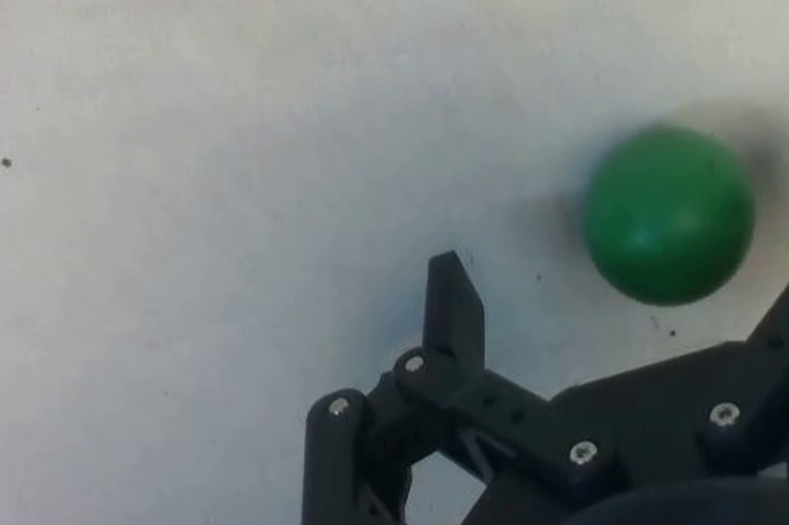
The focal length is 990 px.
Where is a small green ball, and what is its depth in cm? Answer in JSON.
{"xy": [671, 210], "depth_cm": 22.5}
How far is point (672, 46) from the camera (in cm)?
24.2
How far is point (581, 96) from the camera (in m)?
0.251
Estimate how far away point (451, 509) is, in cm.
35.2
